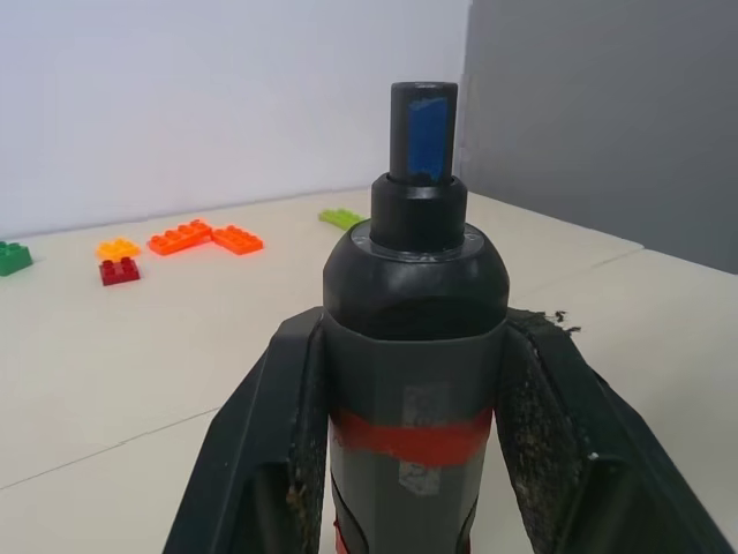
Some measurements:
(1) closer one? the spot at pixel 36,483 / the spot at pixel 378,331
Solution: The spot at pixel 378,331.
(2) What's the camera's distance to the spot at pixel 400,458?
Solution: 82 mm.
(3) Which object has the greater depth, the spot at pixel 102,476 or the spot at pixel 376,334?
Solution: The spot at pixel 102,476.
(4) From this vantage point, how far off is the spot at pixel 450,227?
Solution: 75 mm.
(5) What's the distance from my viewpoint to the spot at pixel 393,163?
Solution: 75 mm.
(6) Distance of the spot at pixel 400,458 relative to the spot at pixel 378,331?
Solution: 26 mm.
